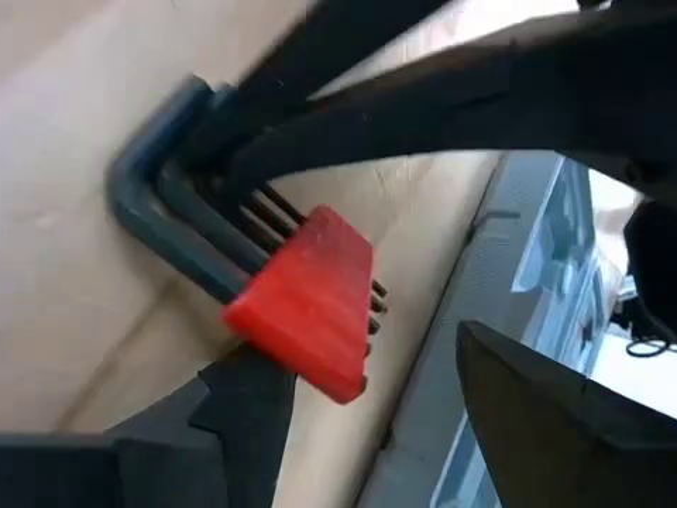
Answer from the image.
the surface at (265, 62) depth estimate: 8.4 cm
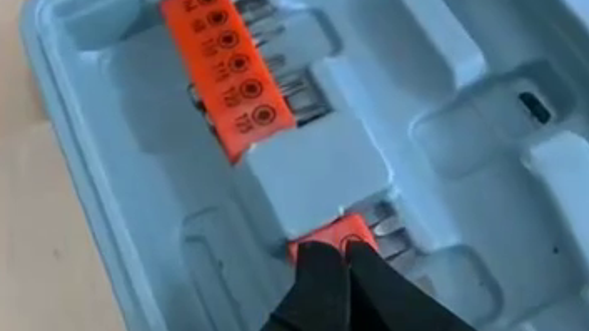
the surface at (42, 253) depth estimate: 11.7 cm
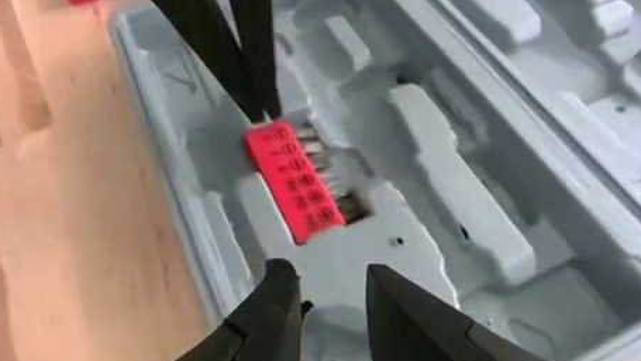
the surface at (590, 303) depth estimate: 14.3 cm
